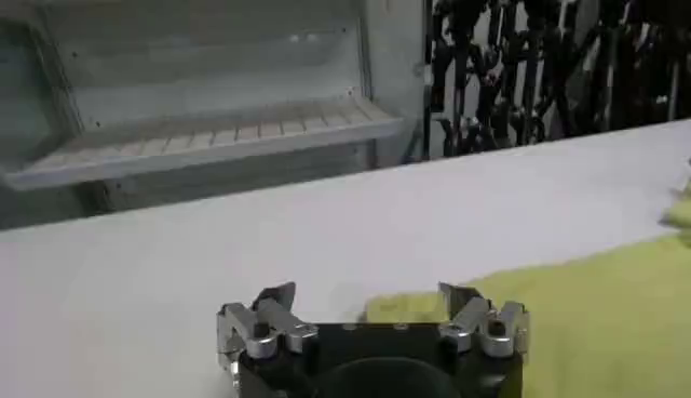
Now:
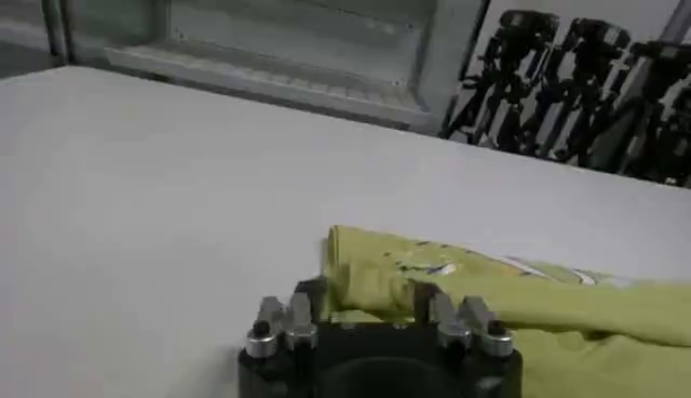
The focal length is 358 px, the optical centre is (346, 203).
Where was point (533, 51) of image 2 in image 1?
[484, 14]
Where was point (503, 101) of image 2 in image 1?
[474, 77]
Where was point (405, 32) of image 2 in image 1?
[339, 38]
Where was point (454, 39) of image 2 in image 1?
[400, 30]
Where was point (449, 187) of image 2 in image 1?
[513, 241]
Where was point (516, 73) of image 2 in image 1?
[472, 42]
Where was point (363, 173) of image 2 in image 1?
[394, 271]
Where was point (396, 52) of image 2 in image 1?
[337, 62]
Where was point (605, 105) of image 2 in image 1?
[565, 44]
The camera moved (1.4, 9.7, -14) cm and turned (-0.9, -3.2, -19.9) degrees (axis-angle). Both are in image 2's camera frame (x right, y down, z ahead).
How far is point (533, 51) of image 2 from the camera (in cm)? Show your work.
In image 1: (484, 14)
Lens distortion: small
With the camera's turn undone = (484, 14) rotated by (0.9, 3.2, 19.9) degrees = (568, 65)
Shift in x = 568 - 533 = 35 px
Pixels from centre = 568 - 346 = 222 px
Depth = (focal length * move right - pixels from centre * move ahead) / shift = (358 * 1.4 - 222 * (-14)) / 35 = (501.2 - (-3108)) / 35 = 3609.2 / 35 = 103.1 cm
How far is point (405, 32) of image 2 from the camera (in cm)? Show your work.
In image 1: (339, 38)
Lens distortion: small
With the camera's turn undone = (339, 38) rotated by (0.9, 3.2, 19.9) degrees = (417, 41)
Shift in x = 417 - 405 = 12 px
Pixels from centre = 417 - 346 = 71 px
Depth = (focal length * move right - pixels from centre * move ahead) / shift = (358 * 1.4 - 71 * (-14)) / 12 = (501.2 - (-994)) / 12 = 1495.2 / 12 = 124.6 cm
